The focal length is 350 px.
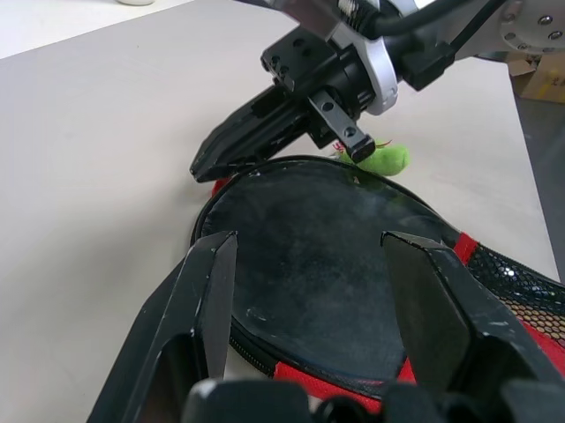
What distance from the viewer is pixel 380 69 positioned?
185 mm

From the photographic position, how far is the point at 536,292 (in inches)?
7.79

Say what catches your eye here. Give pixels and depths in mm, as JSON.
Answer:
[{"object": "small green tag", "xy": [383, 160], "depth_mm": 286}]

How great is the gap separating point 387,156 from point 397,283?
0.211m

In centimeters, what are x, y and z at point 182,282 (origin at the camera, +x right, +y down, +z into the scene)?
(-2.0, 1.4, 7.1)

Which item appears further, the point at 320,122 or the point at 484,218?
the point at 484,218

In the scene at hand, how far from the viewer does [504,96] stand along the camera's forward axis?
49.2 centimetres

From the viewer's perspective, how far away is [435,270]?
74mm

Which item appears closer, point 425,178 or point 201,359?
point 201,359

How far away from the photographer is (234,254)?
0.097 m

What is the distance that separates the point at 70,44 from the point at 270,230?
0.419 metres

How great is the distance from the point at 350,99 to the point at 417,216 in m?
0.115

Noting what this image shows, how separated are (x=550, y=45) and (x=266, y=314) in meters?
0.231

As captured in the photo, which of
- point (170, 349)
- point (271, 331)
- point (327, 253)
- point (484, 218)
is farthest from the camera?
point (484, 218)

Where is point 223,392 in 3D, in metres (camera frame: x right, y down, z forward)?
(-0.009, 0.028, 0.053)

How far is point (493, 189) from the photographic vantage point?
31.7 cm

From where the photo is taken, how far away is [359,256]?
0.228m

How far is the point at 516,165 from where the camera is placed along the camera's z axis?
1.162 feet
